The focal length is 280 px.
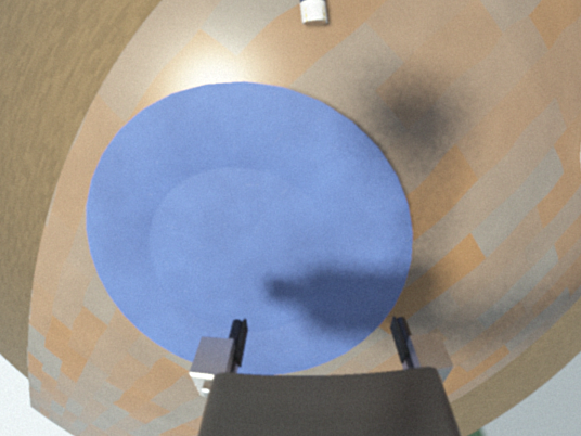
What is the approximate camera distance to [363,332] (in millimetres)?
216

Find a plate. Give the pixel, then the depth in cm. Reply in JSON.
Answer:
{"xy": [249, 225], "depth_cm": 18.8}

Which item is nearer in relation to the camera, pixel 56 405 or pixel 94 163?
pixel 94 163

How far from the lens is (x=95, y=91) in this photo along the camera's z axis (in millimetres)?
938

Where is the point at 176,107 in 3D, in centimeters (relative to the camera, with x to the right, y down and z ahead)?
(-6.7, -6.4, 14.5)

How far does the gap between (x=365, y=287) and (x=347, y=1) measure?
19.8 cm

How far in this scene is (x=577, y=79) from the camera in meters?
0.132

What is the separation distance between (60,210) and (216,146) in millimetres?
163

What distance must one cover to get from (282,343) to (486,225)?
0.203 metres

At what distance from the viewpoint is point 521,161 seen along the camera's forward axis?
0.168 m

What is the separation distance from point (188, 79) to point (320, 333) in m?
0.216

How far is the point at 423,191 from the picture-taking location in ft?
0.595

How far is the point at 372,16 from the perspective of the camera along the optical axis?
0.443 ft

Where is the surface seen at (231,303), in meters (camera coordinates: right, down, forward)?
(-0.048, 0.069, 0.216)

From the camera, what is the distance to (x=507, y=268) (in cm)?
21.1

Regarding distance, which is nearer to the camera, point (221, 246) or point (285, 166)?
point (285, 166)

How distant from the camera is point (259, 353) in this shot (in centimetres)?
23.3

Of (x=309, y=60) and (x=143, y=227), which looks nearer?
(x=309, y=60)
